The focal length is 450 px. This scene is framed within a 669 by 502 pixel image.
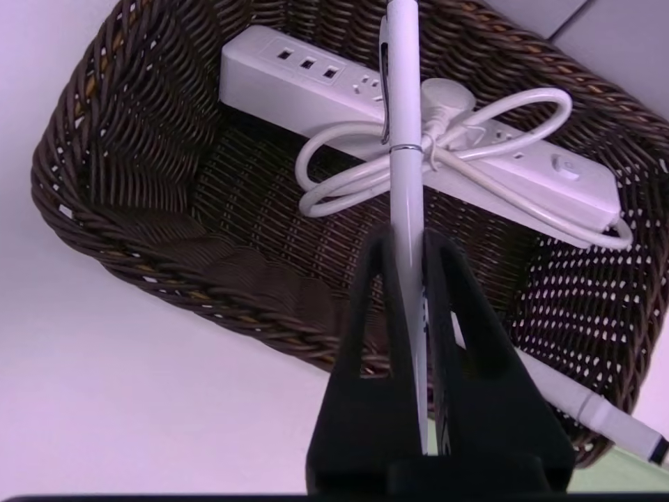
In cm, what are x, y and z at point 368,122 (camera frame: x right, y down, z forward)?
(1.9, -7.0, 24.4)

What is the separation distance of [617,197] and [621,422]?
12.2 centimetres

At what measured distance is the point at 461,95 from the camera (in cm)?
23.7

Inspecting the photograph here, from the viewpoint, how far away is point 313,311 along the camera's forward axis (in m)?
0.234

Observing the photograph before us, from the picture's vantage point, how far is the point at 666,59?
207 mm

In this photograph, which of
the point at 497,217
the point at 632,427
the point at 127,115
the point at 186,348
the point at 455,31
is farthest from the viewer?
the point at 497,217

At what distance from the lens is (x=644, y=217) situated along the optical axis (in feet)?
0.793

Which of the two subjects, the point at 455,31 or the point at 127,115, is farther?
the point at 455,31

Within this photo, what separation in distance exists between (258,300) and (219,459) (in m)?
0.134

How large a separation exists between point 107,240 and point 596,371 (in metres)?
0.242

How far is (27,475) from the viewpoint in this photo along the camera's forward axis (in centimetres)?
25.8

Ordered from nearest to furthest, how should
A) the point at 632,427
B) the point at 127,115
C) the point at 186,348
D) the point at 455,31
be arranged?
1. the point at 632,427
2. the point at 127,115
3. the point at 455,31
4. the point at 186,348

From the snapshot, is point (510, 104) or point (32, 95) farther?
point (32, 95)

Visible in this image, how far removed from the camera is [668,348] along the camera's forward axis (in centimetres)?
33.6

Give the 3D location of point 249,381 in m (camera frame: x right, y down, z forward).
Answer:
(-0.052, 0.081, 0.284)

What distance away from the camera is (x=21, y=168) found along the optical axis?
285mm

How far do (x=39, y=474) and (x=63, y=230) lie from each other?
15.9cm

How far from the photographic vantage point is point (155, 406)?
273 mm

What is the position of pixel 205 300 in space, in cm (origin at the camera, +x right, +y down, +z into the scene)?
(-5.3, 2.1, 19.2)

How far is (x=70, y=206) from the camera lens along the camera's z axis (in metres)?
0.188

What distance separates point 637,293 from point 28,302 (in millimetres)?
342

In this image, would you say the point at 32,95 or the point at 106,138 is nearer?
the point at 106,138

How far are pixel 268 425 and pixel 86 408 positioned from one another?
104 mm
